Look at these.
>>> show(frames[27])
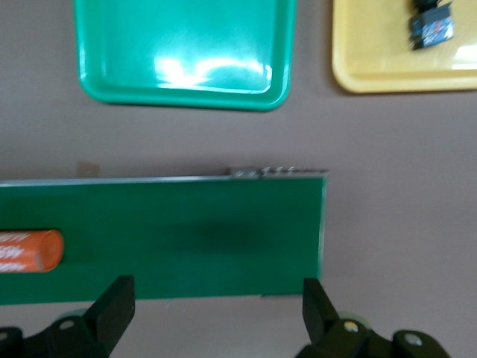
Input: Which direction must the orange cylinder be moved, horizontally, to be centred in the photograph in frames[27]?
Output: right
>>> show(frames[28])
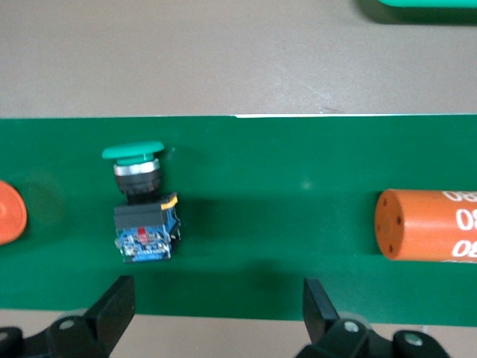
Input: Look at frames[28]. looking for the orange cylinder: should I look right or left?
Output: right
